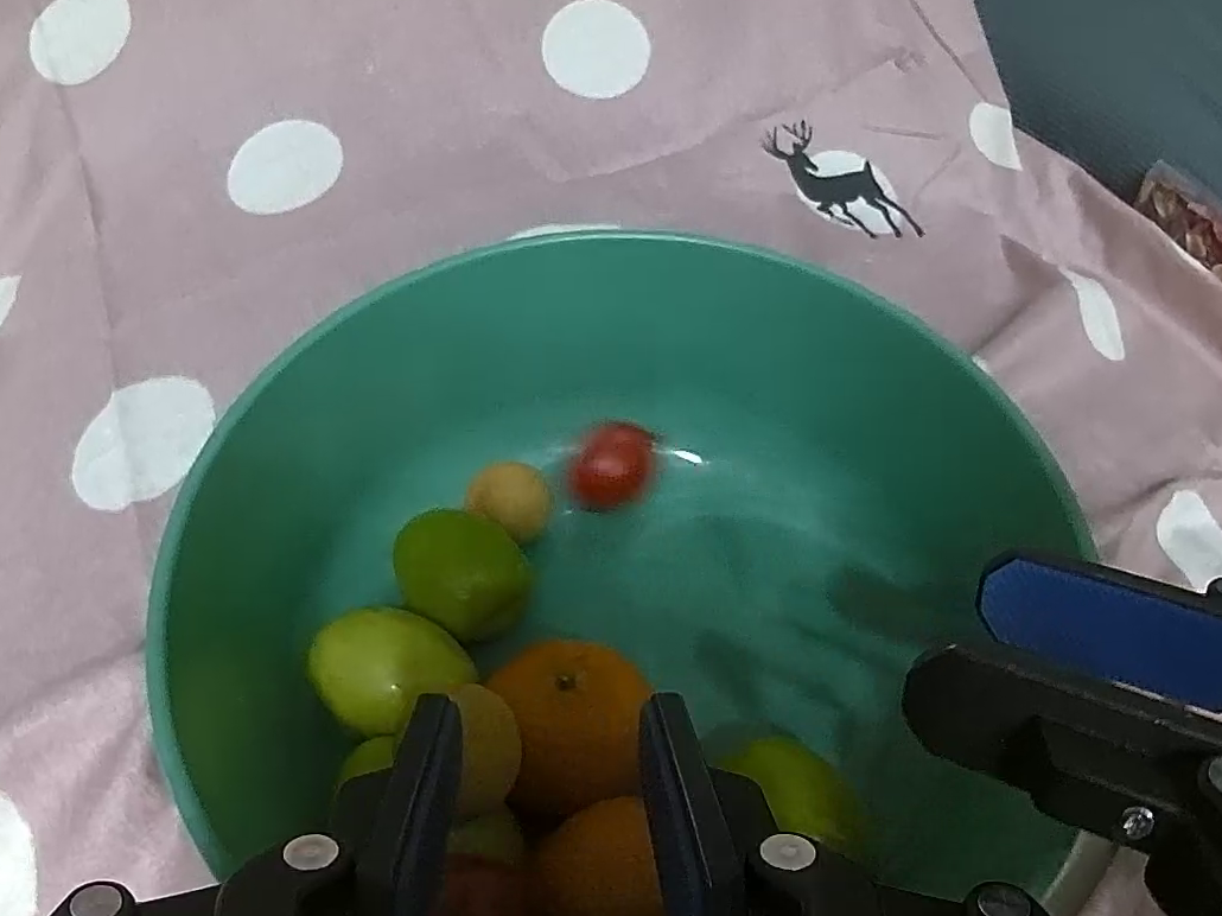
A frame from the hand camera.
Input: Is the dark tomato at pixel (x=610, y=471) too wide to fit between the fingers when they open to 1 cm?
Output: Yes
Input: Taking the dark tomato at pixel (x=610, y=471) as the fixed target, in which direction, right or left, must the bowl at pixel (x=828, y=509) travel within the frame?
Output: Left
